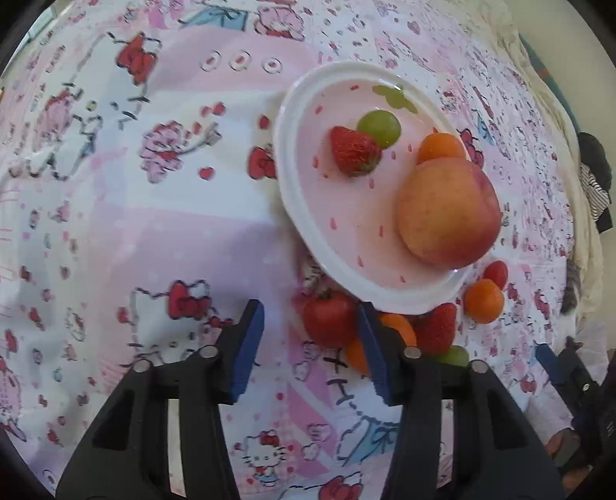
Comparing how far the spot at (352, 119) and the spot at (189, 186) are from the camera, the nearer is the spot at (189, 186).
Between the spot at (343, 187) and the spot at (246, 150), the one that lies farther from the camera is the spot at (343, 187).
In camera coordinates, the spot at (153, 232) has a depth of 9 centimeters.
